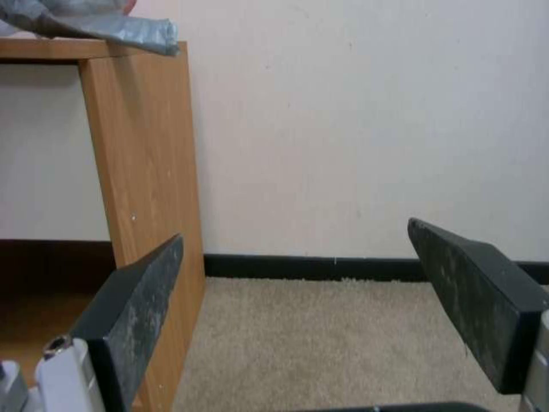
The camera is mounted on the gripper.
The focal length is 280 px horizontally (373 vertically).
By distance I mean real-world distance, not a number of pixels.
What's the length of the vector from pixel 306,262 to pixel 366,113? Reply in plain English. Roughly 0.321 m in a straight line.
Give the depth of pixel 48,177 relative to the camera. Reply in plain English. I'd estimate 0.304 m.
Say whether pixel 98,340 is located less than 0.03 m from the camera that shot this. No
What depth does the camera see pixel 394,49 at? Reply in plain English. Maybe 0.590 m.
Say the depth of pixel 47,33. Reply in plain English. I'd estimate 0.290 m.
